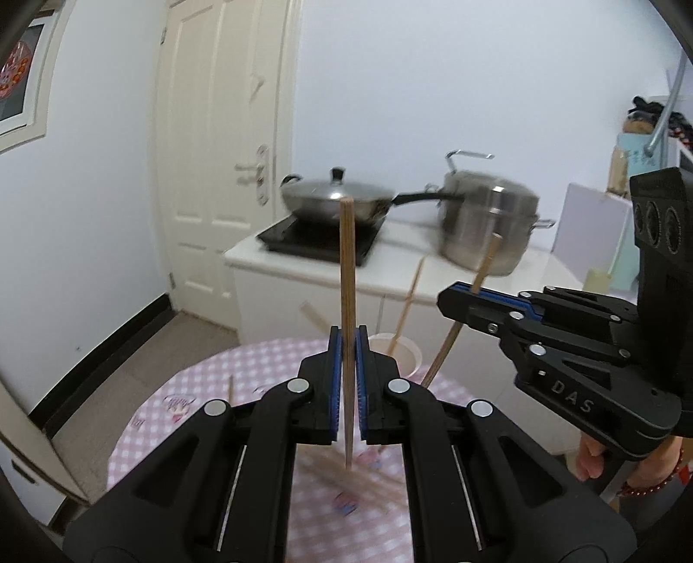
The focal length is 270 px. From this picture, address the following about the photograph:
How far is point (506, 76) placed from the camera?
2.087 ft

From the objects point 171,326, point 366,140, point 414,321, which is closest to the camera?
point 414,321

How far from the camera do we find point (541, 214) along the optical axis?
0.80m

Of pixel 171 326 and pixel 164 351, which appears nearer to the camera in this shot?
pixel 164 351

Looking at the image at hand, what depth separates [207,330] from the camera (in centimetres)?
142.7

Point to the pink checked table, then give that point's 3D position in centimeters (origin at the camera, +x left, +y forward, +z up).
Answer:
(208, 390), at (21.6, 34.0, -18.9)

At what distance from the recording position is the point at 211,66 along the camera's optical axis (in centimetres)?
84.5

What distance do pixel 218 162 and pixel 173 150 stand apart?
354mm

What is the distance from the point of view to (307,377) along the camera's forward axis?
86mm

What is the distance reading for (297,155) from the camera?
0.95 metres

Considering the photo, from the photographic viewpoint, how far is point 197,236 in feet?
4.09

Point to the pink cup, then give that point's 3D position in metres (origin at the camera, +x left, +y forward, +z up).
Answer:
(405, 353), at (-0.073, 0.328, -0.111)

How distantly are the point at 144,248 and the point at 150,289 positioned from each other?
0.886ft

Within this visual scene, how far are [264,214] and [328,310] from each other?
0.67m

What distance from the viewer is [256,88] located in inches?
33.95

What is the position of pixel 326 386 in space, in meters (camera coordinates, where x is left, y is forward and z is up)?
(0.007, 0.080, -0.038)

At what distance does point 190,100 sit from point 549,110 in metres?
1.54

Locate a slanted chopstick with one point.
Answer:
(455, 334)

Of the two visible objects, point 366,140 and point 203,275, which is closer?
point 366,140

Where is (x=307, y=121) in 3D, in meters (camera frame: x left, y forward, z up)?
(0.154, 0.888, 0.541)
